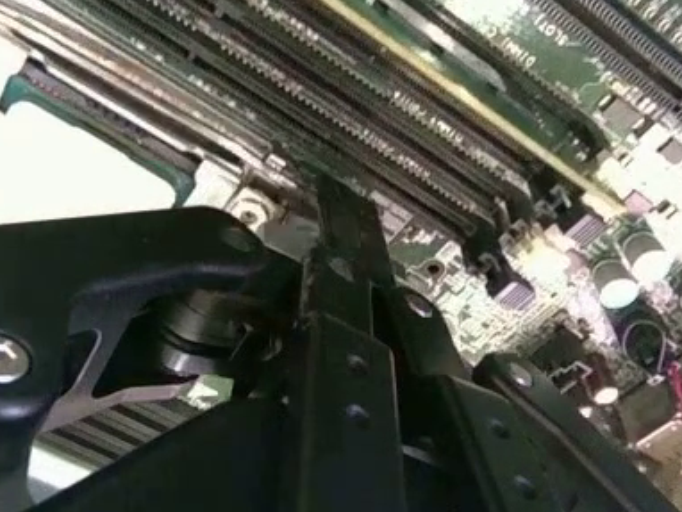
1. Depth to the surface at column 207, row 166, please. Report lengths in cm. Use a full sentence.
Seen from the camera, the surface at column 207, row 166 lies at a depth of 15.0 centimetres.
2. what is distance of the surface at column 218, row 148 to the camera
Report lengths in cm. Use a full sentence.
The estimated depth of the surface at column 218, row 148 from the camera is 15.0 centimetres.
3. What distance separates the surface at column 457, row 487 from the camera, in cm? Use a full sentence.
In camera coordinates, the surface at column 457, row 487 has a depth of 8.6 centimetres.
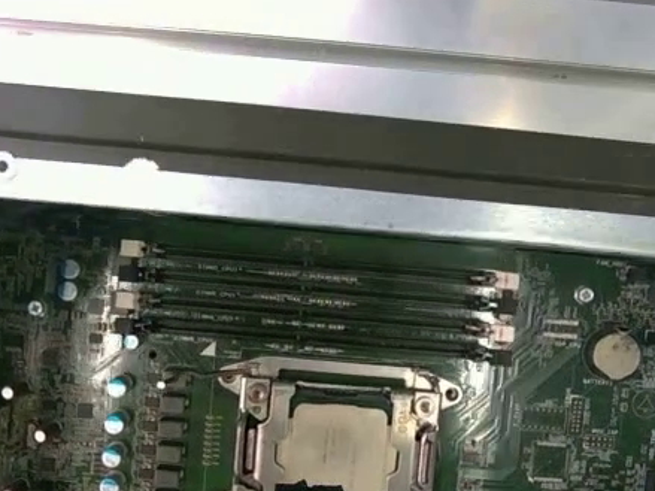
4. Depth to the surface at column 48, row 391, please. Report lengths in cm. Use a full sentence.
Seen from the camera, the surface at column 48, row 391 lies at a depth of 23.8 centimetres.
5. what is distance of the surface at column 578, row 196 to the camera
Report lengths in cm. Use a full sentence.
The estimated depth of the surface at column 578, row 196 from the camera is 10.5 centimetres.
6. What distance separates the surface at column 230, row 406 from the camera, in cm? Use a full sentence.
In camera coordinates, the surface at column 230, row 406 has a depth of 24.6 centimetres.
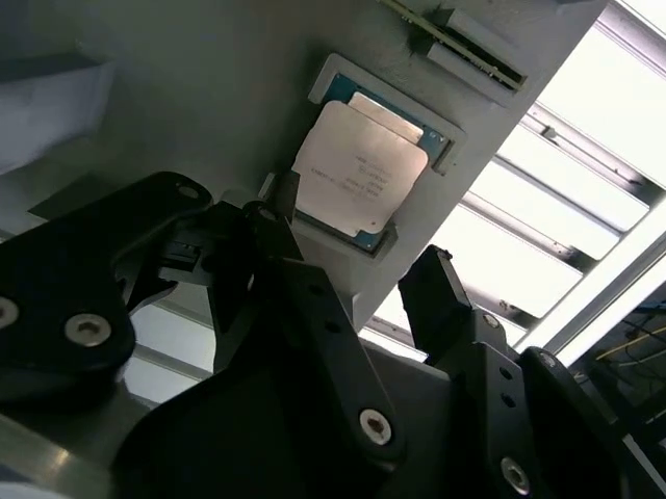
7. Depth to the surface at column 542, row 31, please. Report lengths in cm. Use a full sentence.
Seen from the camera, the surface at column 542, row 31 lies at a depth of 14.1 centimetres.
8. what is distance of the surface at column 509, row 86 to the camera
Report lengths in cm. Use a full sentence.
The estimated depth of the surface at column 509, row 86 from the camera is 12.8 centimetres.
9. What distance separates the surface at column 35, row 281 from the camera, in cm? Use a full sentence.
In camera coordinates, the surface at column 35, row 281 has a depth of 6.3 centimetres.
